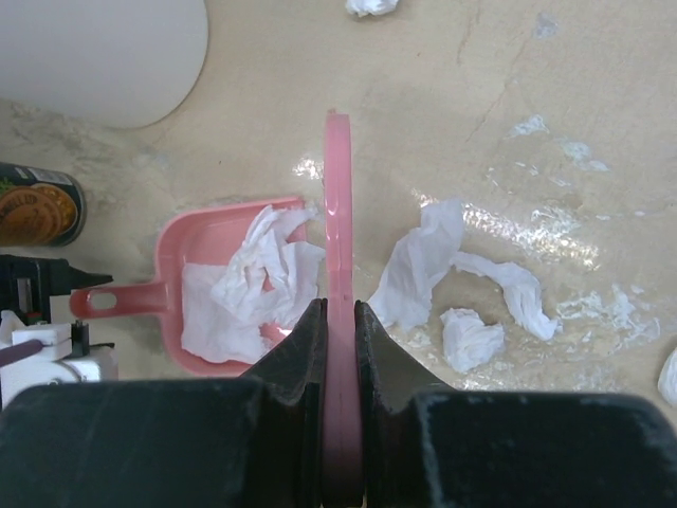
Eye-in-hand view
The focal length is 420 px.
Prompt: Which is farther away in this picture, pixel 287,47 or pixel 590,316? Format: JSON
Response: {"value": "pixel 287,47"}

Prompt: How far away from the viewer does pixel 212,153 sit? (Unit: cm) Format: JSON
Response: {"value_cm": 36.3}

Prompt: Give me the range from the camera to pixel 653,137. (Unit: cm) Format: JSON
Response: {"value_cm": 28.1}

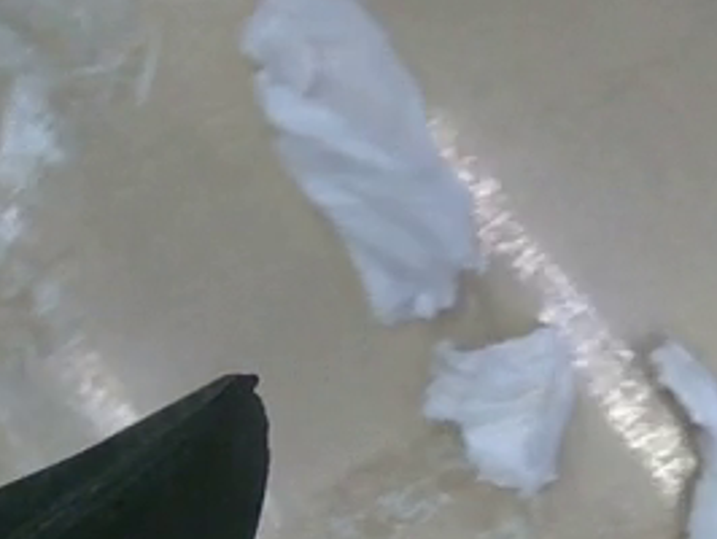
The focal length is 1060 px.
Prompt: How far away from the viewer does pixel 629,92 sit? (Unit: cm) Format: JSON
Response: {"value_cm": 32.6}

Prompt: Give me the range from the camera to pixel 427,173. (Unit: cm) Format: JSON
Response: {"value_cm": 29.2}

